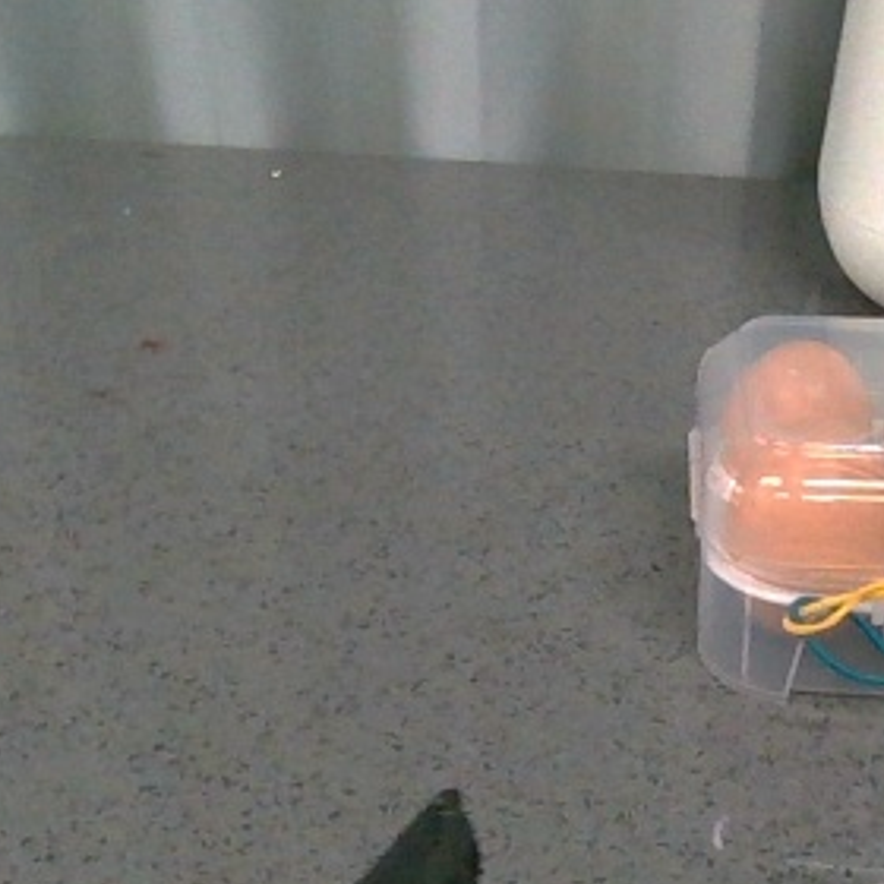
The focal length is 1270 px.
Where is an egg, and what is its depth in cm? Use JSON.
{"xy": [800, 393], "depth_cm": 33.0}
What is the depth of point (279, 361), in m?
0.47
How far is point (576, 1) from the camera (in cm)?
68.3
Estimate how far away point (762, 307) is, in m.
0.55
